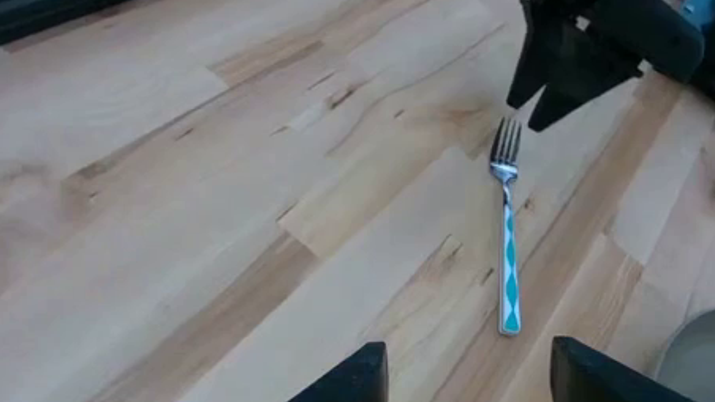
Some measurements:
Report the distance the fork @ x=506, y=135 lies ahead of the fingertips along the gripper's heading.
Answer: 13.1 in
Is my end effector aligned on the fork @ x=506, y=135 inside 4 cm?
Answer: nope
